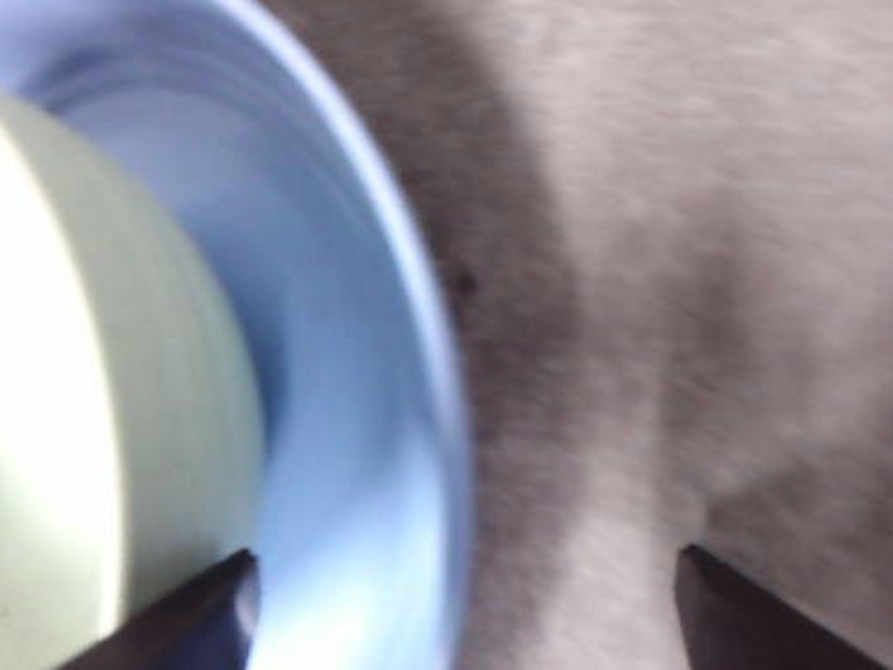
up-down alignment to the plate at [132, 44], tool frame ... 0.08 meters up
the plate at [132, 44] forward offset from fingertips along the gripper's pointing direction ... 0.08 meters
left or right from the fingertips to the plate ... Left
